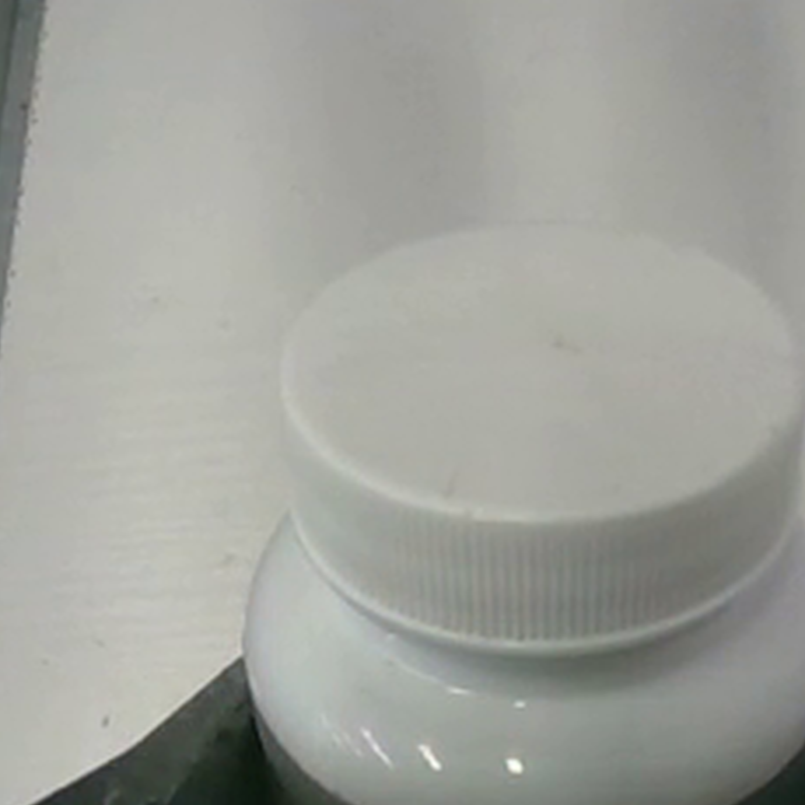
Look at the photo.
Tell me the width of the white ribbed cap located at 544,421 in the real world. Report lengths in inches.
1.4 in.

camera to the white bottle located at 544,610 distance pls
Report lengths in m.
0.092 m.

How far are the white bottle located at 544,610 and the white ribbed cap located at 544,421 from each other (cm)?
1.3 cm.

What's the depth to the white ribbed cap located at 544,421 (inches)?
3.7 in.

